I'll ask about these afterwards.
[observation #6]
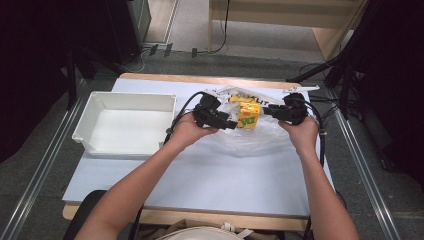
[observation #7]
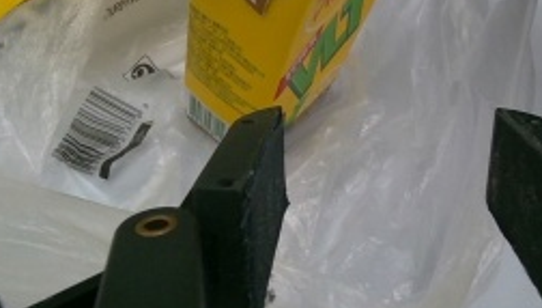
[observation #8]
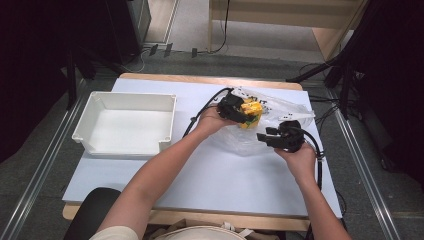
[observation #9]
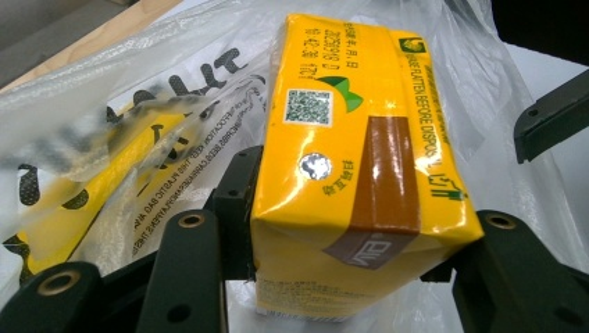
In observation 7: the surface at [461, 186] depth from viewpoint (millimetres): 223
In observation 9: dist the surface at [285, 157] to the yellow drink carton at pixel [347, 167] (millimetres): 14
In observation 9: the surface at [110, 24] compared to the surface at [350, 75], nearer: surface at [350, 75]
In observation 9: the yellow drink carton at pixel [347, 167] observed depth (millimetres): 67
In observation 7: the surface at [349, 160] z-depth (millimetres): 220
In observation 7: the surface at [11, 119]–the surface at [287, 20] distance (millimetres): 116
